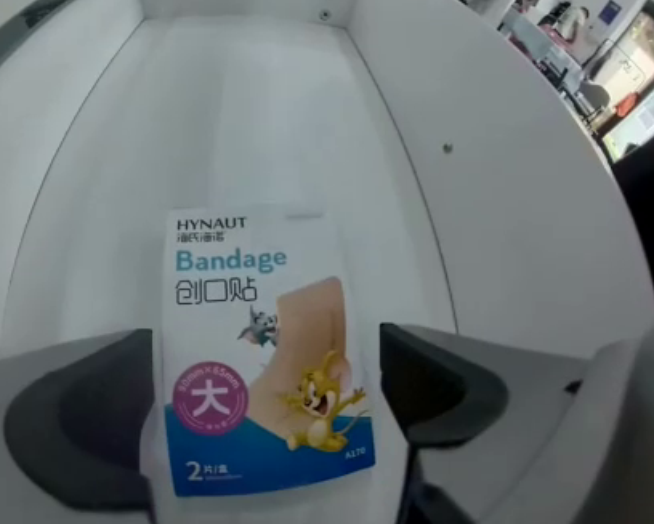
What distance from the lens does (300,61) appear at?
7.73 inches

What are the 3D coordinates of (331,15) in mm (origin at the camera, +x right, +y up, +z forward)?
(24, 322, 224)

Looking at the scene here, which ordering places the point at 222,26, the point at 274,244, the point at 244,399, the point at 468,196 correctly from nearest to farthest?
the point at 244,399 → the point at 274,244 → the point at 468,196 → the point at 222,26

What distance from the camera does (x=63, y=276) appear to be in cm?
9.0

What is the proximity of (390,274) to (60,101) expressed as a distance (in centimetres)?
28.1

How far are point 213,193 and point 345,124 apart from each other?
124 mm

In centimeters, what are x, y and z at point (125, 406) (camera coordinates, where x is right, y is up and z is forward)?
(-5.6, -4.6, 5.2)

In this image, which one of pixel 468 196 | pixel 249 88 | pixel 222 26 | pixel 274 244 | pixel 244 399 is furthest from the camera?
pixel 222 26

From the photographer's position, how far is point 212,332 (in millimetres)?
93

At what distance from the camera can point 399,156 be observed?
0.620 feet

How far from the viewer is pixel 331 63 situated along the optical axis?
0.209 metres

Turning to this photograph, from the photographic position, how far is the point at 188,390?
83mm

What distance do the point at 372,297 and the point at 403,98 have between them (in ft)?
0.560

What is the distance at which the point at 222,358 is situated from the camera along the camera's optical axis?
91 mm

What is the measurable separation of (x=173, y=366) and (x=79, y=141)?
7.20 inches

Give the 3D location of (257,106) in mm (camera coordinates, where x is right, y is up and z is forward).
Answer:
(-52, 125, 163)

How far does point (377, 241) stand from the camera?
15.9cm

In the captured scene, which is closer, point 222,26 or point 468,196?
point 468,196

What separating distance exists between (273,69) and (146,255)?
204mm

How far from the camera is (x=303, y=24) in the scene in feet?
0.737

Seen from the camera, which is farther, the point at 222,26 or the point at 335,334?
the point at 222,26

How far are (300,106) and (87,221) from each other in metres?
0.184

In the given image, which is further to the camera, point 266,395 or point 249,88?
point 249,88
